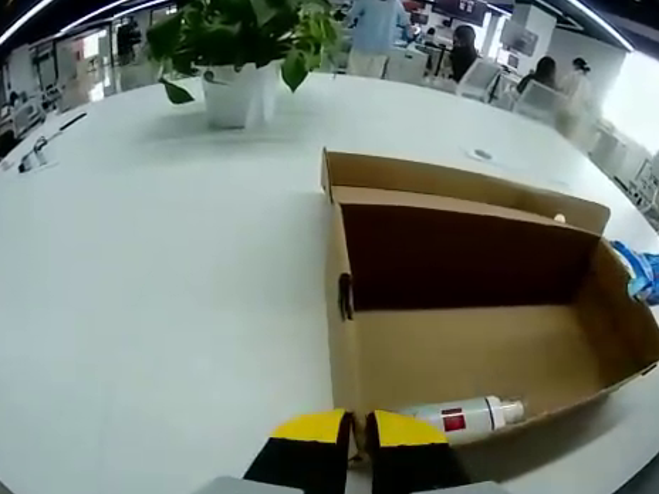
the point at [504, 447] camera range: 16 centimeters
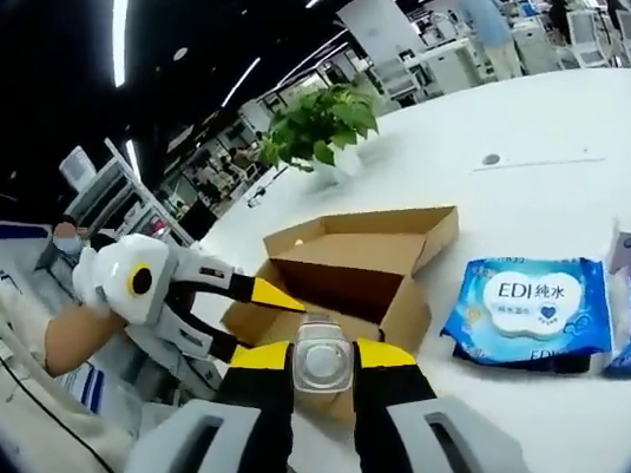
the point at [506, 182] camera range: 32 centimeters
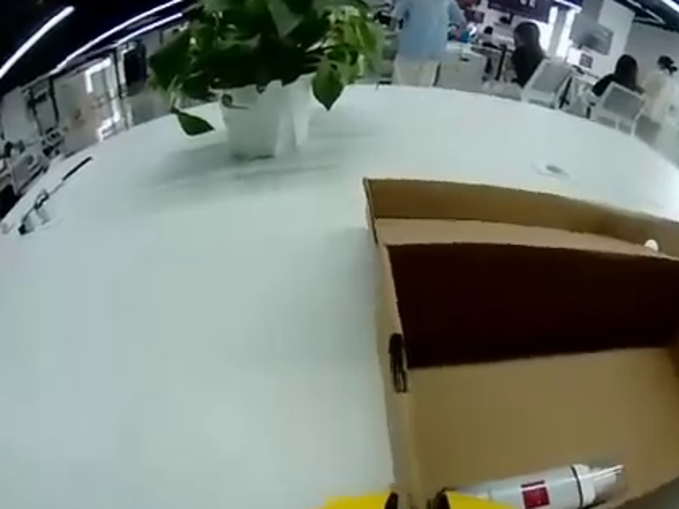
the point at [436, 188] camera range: 33 centimeters
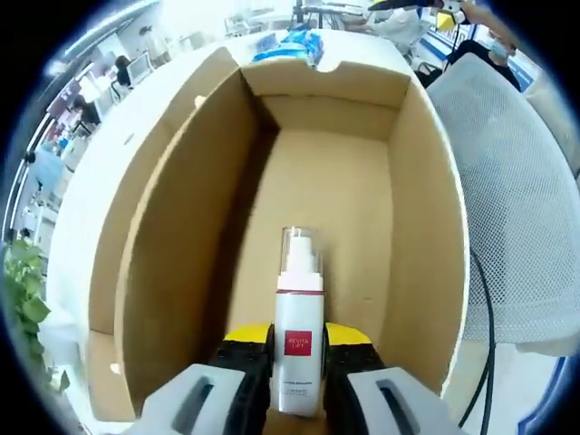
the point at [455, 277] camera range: 6 centimeters
